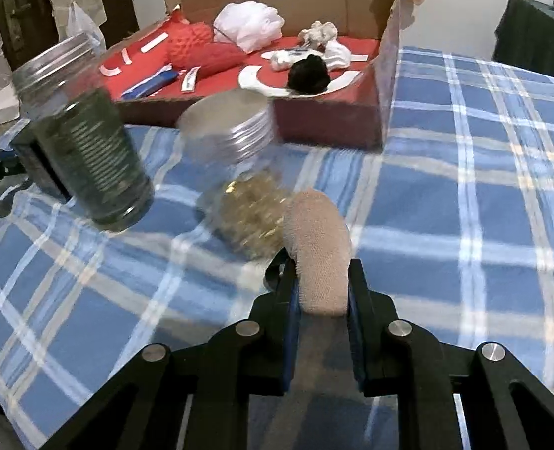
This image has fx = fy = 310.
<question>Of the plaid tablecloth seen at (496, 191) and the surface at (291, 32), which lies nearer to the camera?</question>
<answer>That would be the plaid tablecloth seen at (496, 191).</answer>
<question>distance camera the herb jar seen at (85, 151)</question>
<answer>It's roughly 150 millimeters from the lens.</answer>
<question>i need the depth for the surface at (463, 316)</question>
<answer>Roughly 111 millimeters from the viewpoint.</answer>
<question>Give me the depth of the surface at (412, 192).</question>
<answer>I'd say 171 millimeters.</answer>
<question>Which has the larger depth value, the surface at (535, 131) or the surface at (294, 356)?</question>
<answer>The surface at (535, 131) is farther.</answer>
